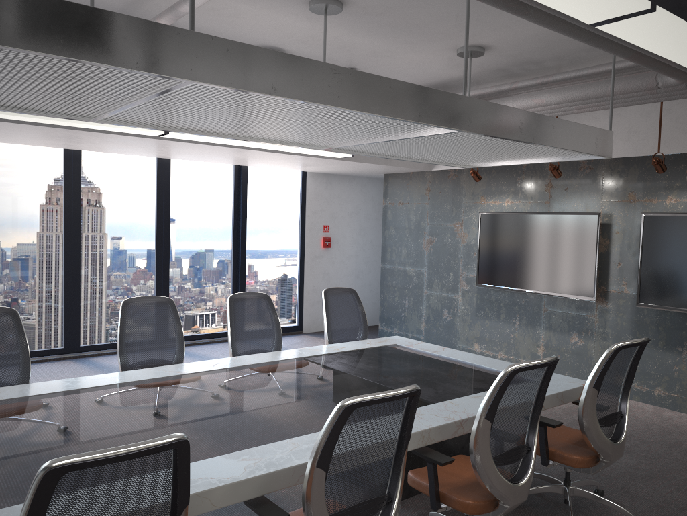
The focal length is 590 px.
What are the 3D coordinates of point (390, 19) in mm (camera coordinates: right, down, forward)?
(367, -1852, 4621)

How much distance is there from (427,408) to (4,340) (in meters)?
2.65

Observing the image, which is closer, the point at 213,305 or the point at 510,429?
the point at 510,429

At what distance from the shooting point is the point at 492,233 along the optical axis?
7.44 meters

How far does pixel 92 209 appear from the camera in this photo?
24.4ft

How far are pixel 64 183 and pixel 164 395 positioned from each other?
4.79 metres

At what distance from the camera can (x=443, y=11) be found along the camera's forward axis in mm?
4431

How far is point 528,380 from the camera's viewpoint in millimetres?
2894

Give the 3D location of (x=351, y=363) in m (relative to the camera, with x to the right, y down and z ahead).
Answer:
(0.06, 0.76, 4.33)

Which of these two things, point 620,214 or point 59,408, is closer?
point 59,408

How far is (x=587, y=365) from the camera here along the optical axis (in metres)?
6.62

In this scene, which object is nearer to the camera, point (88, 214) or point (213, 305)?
point (88, 214)

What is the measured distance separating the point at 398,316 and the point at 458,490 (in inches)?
238

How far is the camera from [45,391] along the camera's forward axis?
3.41 metres

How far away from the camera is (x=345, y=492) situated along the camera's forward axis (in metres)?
2.30

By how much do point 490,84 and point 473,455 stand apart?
491 centimetres

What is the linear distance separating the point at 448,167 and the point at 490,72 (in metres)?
2.15

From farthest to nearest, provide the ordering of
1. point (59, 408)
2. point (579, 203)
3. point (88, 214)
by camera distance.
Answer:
point (88, 214), point (579, 203), point (59, 408)

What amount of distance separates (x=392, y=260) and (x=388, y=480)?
6.69 metres

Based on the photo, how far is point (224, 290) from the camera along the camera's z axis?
8667 mm

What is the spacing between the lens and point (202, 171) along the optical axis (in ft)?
27.4

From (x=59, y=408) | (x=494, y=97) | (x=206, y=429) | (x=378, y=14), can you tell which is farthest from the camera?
(x=494, y=97)

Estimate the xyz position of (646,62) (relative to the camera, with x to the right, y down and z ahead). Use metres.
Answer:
(1.87, -1.21, 3.68)
